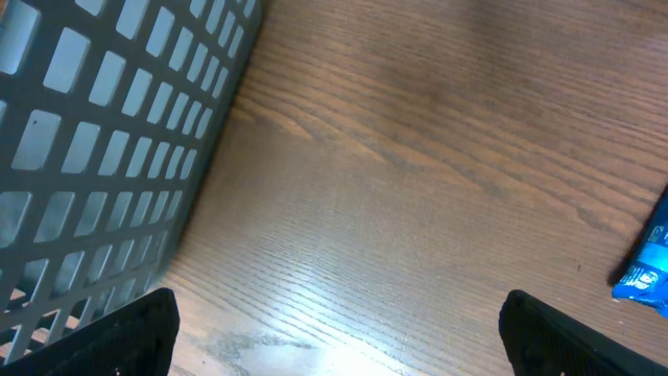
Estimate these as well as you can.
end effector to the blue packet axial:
13.4 cm
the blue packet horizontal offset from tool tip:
right: 24.2 cm
